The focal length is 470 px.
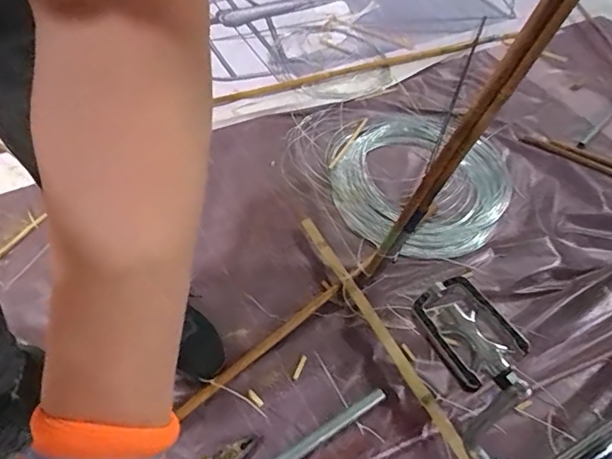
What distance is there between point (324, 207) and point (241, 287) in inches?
11.86

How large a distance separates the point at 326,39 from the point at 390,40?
251 millimetres

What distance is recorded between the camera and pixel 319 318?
94.1cm

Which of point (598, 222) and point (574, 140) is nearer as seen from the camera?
point (598, 222)

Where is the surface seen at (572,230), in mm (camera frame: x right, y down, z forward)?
(691, 3, 1208)

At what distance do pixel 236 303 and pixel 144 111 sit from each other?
76.4 cm

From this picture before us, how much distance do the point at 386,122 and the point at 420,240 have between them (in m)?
0.410

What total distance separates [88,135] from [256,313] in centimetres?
75.6

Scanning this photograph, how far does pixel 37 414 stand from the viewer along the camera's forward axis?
211 mm

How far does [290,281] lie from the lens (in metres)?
1.003

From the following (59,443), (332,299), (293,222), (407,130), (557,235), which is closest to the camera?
(59,443)

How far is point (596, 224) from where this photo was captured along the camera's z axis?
1248 millimetres

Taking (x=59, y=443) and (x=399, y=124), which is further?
(x=399, y=124)

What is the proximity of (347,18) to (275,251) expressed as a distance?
1.150m

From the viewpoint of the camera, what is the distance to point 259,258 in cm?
106.5

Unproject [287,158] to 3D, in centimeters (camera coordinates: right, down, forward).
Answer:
(-4.8, -19.0, 124.2)

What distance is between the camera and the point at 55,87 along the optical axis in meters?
0.221

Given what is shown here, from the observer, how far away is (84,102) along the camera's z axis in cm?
21.8

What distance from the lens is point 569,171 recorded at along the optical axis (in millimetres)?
1355

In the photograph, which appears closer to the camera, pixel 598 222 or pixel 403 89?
pixel 598 222

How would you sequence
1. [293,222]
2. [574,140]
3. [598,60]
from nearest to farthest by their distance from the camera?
[293,222] → [574,140] → [598,60]

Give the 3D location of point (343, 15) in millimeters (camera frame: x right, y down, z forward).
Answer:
(144, -831, 1809)

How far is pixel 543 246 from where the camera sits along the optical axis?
1.140 metres
